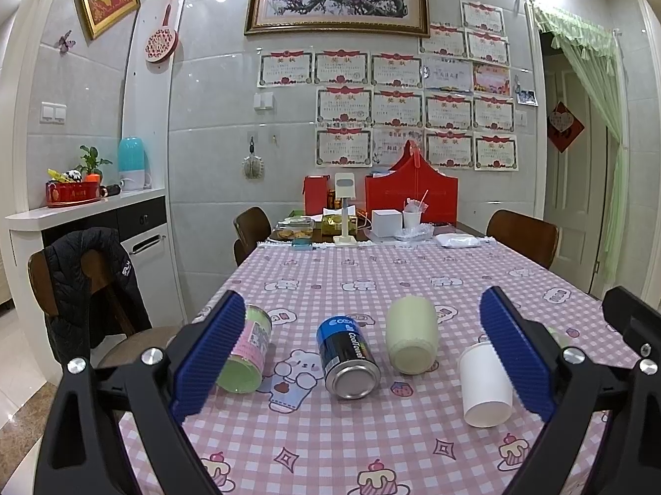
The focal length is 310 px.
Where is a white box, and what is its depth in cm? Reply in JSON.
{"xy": [387, 225], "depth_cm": 112.6}
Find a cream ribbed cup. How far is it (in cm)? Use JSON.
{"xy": [412, 334], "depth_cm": 36.4}
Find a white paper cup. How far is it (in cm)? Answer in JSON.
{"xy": [485, 386], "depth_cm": 26.3}
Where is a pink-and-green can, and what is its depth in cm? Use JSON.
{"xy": [250, 351], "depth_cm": 32.0}
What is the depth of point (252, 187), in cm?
147.7
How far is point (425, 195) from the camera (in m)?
1.33
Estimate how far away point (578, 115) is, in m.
1.94
